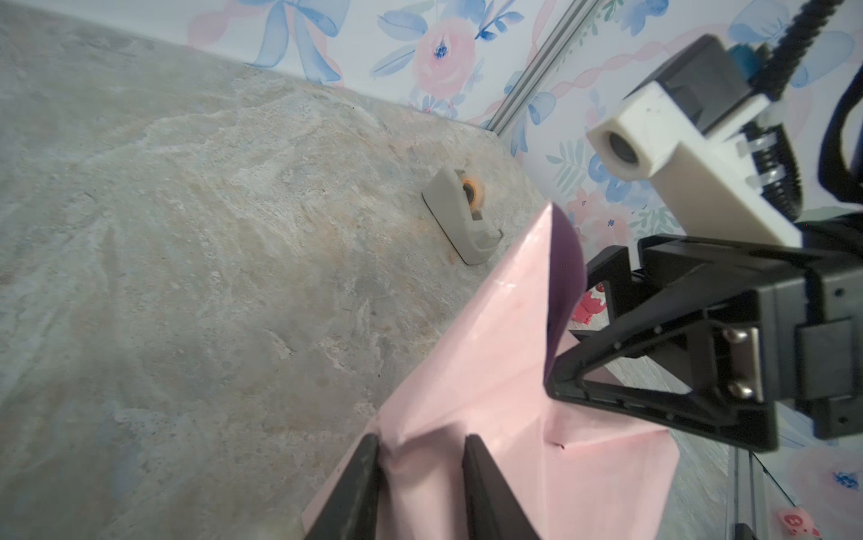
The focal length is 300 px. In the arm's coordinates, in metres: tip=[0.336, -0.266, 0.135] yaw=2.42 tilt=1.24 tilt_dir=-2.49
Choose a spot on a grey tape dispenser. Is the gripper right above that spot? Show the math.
Grey tape dispenser: at (460, 215)
Where the gripper would land: (426, 445)
Gap right in the image ≈ 0.099 m
Gap up in the image ≈ 0.266 m
Image right, in the arm's axes = (cos(yaw), sin(yaw)) = (cos(2.42), sin(2.42)) = (-0.751, 0.661)
Image up, in the arm's axes = (-sin(yaw), cos(yaw)) = (-0.661, -0.751)
Move = gap right × image right + gap up × image up = 0.099 × (-0.751, 0.661) + 0.266 × (-0.661, -0.751) = (-0.250, -0.134) m
Target = tip + move = (0.336, -0.266) + (-0.250, -0.134) = (0.086, -0.400) m
Distance to move = √((-0.250)² + (-0.134)²) = 0.284 m
Lined up (within 0.02 m)? 0.284 ≥ 0.02, so no
